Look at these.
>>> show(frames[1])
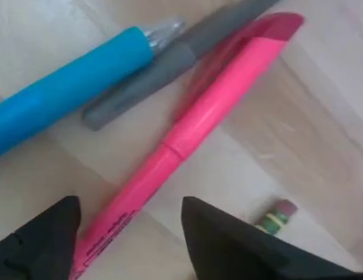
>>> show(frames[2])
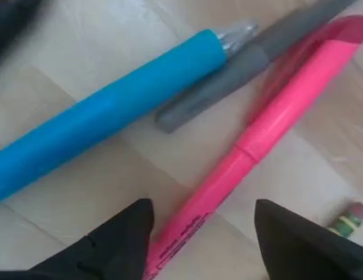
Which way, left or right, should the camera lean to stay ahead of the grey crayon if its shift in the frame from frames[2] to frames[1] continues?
left
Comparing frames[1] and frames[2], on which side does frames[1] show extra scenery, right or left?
right
